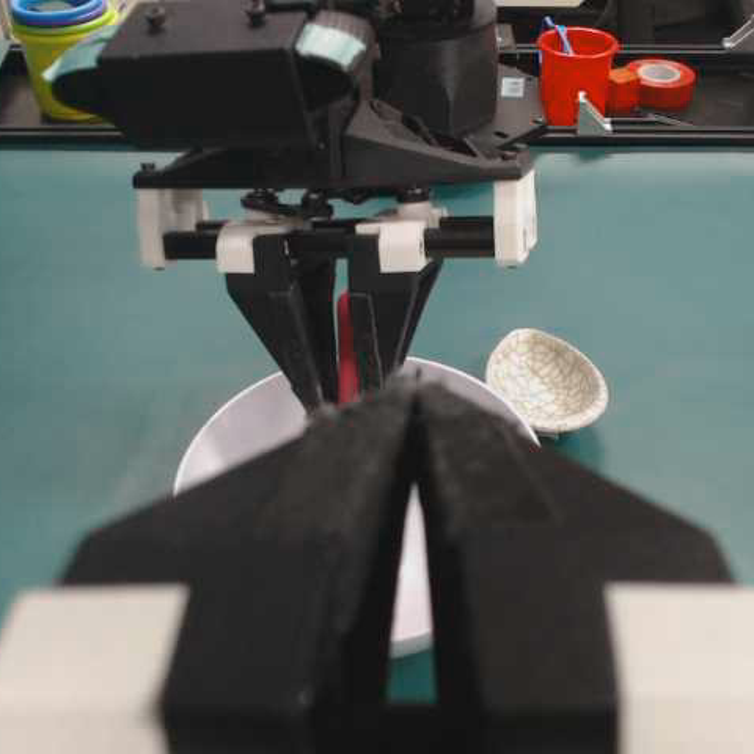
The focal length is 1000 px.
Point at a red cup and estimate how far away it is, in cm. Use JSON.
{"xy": [575, 69], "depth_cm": 73.1}
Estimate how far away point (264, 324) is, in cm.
32.6
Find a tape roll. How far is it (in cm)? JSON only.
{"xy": [662, 80], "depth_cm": 76.9}
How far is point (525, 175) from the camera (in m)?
0.311
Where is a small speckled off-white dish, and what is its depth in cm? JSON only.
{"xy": [550, 379], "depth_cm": 50.8}
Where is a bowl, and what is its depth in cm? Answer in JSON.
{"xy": [231, 440], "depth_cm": 44.3}
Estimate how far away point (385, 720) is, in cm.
7.0
